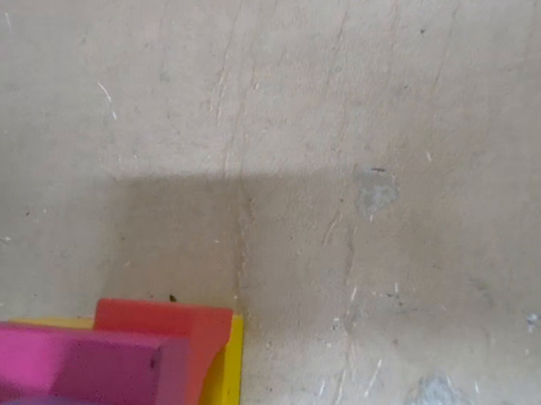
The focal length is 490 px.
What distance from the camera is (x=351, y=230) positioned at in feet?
0.56

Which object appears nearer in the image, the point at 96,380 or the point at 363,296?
the point at 96,380

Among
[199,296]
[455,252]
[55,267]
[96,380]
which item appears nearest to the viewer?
[96,380]

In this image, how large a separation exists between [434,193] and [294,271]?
5.6cm

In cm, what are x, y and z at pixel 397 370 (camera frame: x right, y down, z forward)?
(4.3, 5.2, 15.7)

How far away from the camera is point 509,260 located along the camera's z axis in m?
0.15

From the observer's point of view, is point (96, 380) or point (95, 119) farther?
point (95, 119)

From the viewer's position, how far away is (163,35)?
212 mm

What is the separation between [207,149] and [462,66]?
10.0 centimetres

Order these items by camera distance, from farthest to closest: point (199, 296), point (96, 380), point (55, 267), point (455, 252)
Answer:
point (55, 267)
point (199, 296)
point (455, 252)
point (96, 380)

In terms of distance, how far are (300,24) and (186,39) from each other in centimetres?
4.8

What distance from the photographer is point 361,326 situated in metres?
0.16

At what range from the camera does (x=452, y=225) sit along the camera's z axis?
16.1 cm

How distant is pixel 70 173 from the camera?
8.29 inches

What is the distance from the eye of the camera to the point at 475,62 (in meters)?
0.17

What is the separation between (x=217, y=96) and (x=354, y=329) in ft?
0.33

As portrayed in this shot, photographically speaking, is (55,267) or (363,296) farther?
(55,267)

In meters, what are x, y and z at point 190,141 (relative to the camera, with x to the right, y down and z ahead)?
(-0.030, -0.022, 0.198)

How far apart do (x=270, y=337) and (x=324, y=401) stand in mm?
28

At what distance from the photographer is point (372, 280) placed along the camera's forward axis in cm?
16.6

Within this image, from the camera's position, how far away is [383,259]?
0.544ft

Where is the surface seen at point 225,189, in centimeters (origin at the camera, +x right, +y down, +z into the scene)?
(-1.6, -0.4, 18.9)

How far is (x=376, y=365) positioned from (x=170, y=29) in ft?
0.49
